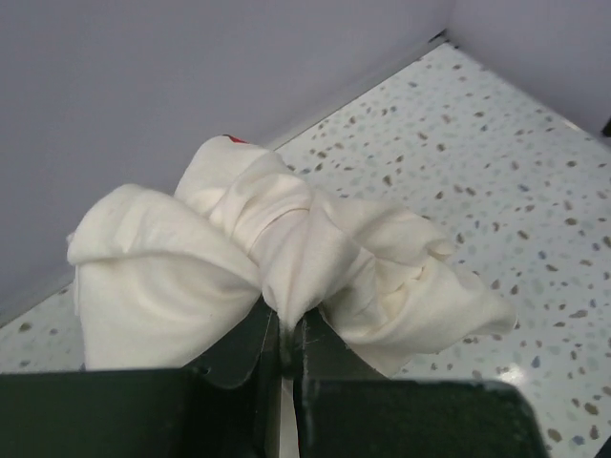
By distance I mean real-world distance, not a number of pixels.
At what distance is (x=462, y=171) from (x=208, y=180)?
2.142 feet

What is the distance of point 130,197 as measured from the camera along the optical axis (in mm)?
156

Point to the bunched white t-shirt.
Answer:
(287, 259)

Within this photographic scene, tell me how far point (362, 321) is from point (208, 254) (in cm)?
6.1

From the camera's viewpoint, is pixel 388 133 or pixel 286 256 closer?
pixel 286 256

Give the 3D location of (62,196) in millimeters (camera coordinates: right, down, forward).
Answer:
(-360, -52, 533)

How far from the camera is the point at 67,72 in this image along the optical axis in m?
0.424

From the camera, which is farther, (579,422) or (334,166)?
(334,166)

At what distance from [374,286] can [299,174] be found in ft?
1.973

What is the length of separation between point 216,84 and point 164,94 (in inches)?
3.31

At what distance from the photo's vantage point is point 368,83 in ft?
2.714

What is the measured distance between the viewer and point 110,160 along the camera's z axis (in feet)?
1.786

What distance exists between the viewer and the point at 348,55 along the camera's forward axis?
2.424ft

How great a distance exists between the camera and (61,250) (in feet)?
1.966

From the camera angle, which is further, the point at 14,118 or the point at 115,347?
the point at 14,118

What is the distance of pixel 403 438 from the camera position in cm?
3.0

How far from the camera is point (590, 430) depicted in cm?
51.7

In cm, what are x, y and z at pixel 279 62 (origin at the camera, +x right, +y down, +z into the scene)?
(-5.5, -28.8, 62.9)
